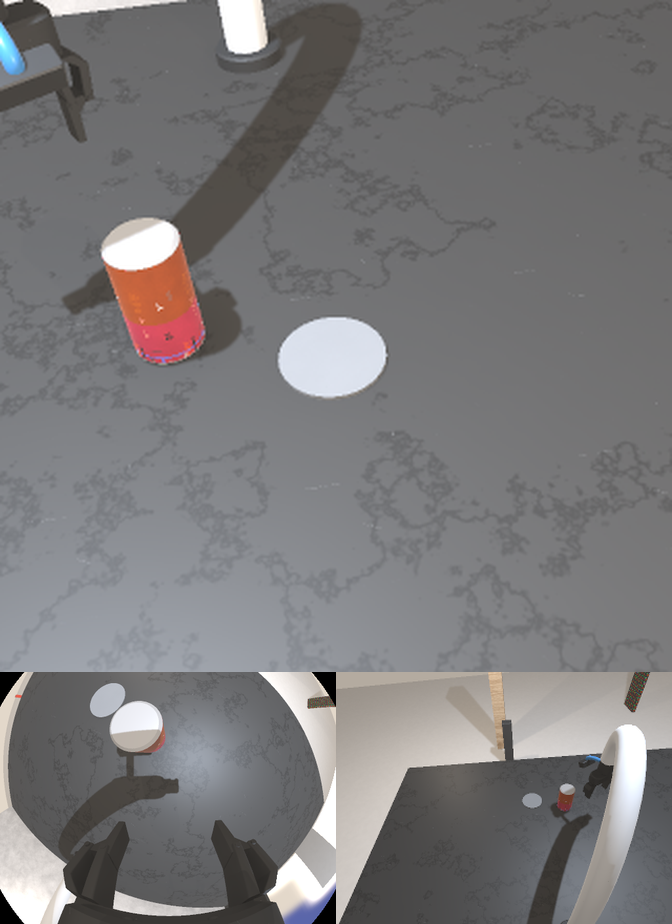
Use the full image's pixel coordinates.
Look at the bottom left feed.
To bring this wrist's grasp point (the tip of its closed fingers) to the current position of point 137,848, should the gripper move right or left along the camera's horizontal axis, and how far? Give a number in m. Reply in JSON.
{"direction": "left", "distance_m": 0.097}

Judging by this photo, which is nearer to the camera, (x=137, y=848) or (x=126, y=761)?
(x=126, y=761)

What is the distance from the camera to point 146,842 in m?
0.326

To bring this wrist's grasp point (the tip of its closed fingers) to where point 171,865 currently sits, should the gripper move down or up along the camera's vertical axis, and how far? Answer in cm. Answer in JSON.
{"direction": "down", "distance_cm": 19.9}

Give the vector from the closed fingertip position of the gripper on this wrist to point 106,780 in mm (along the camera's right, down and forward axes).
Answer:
(-151, -76, 152)

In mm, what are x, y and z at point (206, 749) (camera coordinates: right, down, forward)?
(83, -105, 235)

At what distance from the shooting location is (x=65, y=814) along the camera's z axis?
0.300 metres

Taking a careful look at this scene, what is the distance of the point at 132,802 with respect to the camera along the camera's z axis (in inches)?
11.04

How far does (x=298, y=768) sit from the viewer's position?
0.230 m

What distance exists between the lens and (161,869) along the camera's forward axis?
0.374 metres

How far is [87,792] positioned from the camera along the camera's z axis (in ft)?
0.892

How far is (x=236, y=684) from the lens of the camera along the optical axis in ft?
0.537

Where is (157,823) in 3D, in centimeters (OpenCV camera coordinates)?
(-2.8, 6.7, 30.2)

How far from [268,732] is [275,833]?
0.382 meters

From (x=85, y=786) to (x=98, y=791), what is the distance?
4.8 centimetres

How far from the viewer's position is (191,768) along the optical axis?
25.0 centimetres

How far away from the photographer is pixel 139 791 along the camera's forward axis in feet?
0.886

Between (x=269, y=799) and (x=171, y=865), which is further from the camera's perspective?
(x=171, y=865)

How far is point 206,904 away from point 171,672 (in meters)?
1.133

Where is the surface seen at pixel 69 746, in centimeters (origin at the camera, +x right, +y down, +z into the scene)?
(-27.0, -14.1, 22.4)

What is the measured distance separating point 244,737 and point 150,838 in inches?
14.28

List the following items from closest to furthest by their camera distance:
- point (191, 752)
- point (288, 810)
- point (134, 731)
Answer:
point (134, 731), point (191, 752), point (288, 810)

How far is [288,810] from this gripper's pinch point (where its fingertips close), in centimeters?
49.9

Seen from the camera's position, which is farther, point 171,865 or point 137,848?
point 171,865

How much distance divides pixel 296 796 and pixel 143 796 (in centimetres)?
55.9

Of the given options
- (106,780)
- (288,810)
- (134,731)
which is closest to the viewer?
(134,731)

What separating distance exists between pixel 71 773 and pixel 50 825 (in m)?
0.317
